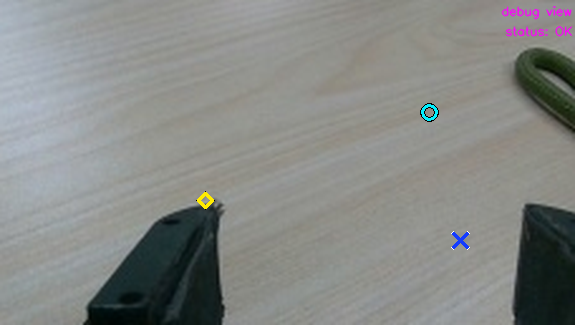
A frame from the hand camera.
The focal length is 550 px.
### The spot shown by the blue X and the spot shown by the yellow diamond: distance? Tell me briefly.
Estimated: 8.0 cm.

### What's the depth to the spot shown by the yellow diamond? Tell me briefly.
17.2 cm.

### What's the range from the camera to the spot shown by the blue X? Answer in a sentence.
The depth is 16.3 cm.

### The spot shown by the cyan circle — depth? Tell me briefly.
21.2 cm, roughly.

